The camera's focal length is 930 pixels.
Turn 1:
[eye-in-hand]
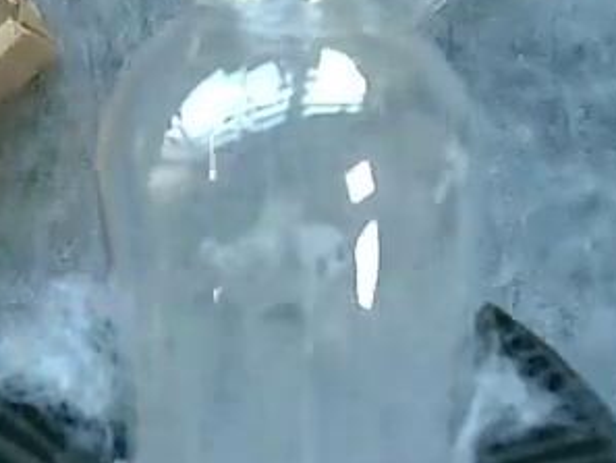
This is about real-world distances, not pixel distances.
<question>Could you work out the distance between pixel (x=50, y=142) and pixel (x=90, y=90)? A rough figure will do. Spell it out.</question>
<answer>Two centimetres.</answer>
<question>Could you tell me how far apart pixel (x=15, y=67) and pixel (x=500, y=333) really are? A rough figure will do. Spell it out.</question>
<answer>Fifteen centimetres.</answer>
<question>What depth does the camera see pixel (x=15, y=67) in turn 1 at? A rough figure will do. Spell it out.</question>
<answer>Twenty-two centimetres.</answer>
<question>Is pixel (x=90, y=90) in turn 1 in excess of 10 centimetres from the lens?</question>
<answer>Yep.</answer>
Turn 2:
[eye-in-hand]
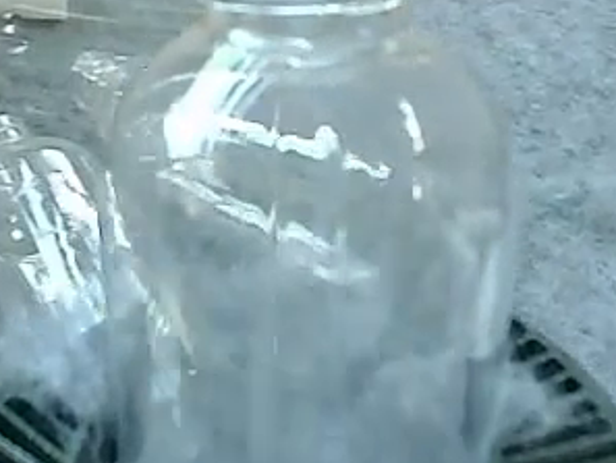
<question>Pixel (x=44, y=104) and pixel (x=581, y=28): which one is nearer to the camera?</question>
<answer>Pixel (x=44, y=104).</answer>
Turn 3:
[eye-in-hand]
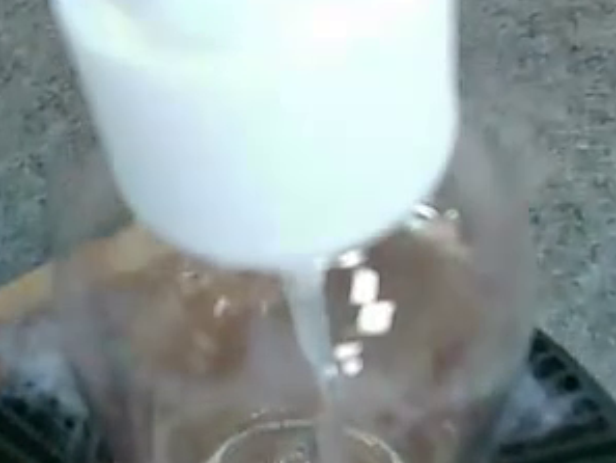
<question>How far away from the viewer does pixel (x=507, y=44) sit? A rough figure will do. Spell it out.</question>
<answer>Twenty-one centimetres.</answer>
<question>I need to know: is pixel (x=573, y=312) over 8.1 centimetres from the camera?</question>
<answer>Yep.</answer>
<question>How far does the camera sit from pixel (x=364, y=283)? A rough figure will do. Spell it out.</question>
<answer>Nine centimetres.</answer>
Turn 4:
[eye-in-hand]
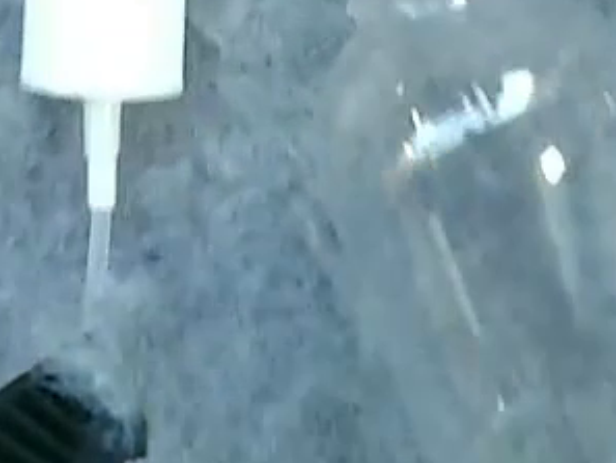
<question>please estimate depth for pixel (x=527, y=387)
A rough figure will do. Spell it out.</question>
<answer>Sixteen centimetres.</answer>
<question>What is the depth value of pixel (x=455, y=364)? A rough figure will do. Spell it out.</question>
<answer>Sixteen centimetres.</answer>
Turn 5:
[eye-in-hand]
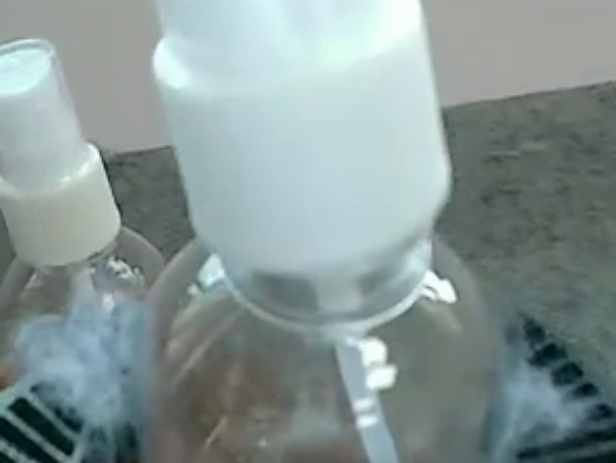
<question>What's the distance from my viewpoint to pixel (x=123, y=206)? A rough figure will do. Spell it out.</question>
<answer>Thirty-seven centimetres.</answer>
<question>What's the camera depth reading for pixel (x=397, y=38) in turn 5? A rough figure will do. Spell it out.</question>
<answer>Nine centimetres.</answer>
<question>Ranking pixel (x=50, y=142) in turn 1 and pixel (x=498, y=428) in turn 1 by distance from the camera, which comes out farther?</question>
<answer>Pixel (x=50, y=142) in turn 1.</answer>
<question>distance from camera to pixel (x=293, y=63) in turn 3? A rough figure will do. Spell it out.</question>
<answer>Seven centimetres.</answer>
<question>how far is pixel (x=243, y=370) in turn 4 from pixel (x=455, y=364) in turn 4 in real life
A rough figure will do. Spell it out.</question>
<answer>Three centimetres.</answer>
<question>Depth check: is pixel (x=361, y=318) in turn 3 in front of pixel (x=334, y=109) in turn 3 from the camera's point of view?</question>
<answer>Nope.</answer>
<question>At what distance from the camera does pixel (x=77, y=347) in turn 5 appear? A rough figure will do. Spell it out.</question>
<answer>Eleven centimetres.</answer>
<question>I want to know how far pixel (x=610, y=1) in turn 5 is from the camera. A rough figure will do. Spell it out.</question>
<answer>Forty centimetres.</answer>
